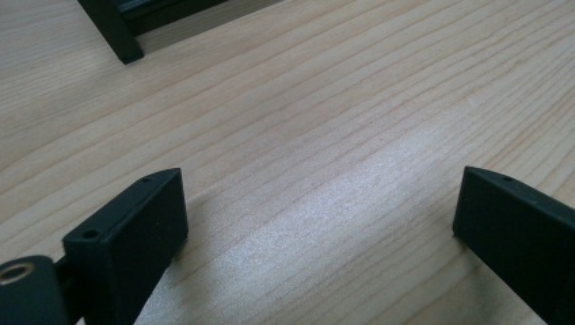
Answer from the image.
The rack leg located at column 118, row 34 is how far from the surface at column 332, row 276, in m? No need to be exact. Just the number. 0.14
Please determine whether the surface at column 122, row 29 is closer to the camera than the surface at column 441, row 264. no
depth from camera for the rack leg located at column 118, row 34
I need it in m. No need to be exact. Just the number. 0.13
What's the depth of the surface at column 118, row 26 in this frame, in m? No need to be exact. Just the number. 0.13
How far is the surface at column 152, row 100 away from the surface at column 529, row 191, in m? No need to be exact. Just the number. 0.14
